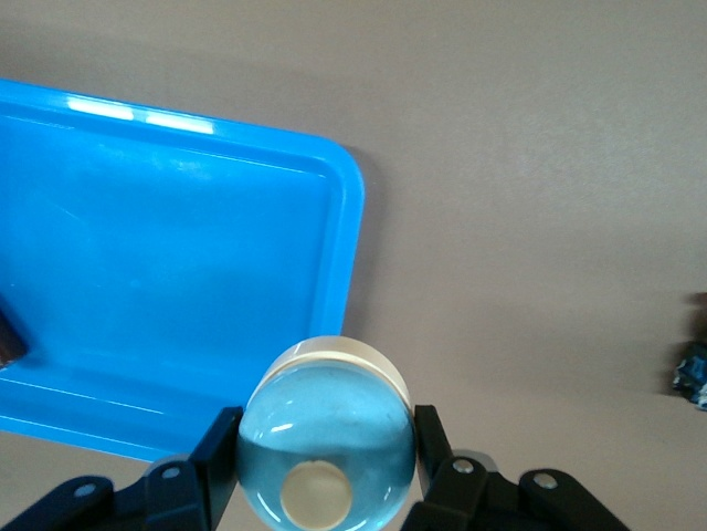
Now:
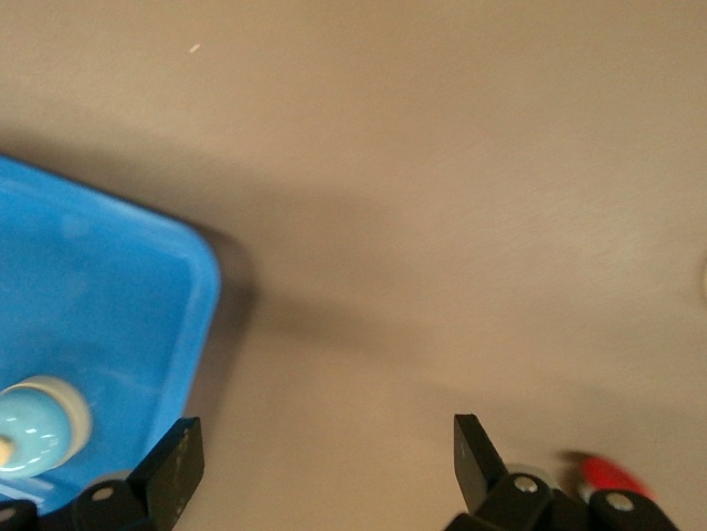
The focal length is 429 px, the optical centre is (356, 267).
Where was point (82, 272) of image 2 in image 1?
[220, 210]
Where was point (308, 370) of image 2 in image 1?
[439, 263]
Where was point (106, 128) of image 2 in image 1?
[222, 72]
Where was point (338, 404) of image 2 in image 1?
[470, 290]
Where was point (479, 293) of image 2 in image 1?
[589, 164]
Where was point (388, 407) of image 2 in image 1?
[516, 285]
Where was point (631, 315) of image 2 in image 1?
out of view
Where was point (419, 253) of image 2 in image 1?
[529, 137]
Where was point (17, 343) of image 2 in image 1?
[170, 286]
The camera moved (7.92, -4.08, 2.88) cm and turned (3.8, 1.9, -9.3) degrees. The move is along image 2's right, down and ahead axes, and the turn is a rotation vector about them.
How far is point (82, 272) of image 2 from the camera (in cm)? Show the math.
In image 1: (220, 210)
Lens distortion: small
Without the rotation = (220, 210) rotated by (-3.8, -1.9, 9.3) degrees = (214, 216)
Disparity in x = 214 - 82 = 132 px
Pixels from centre = 214 - 356 = -142 px
Depth = (focal length * move right - pixels from centre * move ahead) / disparity = (429 * 7.92 - (-142) * 2.88) / 132 = (3397.68 - (-408.96)) / 132 = 3806.64 / 132 = 28.8 cm
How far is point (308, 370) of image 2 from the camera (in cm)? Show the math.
In image 1: (439, 263)
Lens distortion: small
Without the rotation = (439, 263) rotated by (-3.8, -1.9, 9.3) degrees = (422, 304)
Disparity in x = 422 - 308 = 114 px
Pixels from centre = 422 - 356 = 66 px
Depth = (focal length * move right - pixels from centre * move ahead) / disparity = (429 * 7.92 - 66 * 2.88) / 114 = (3397.68 - 190.08) / 114 = 3207.6 / 114 = 28.1 cm
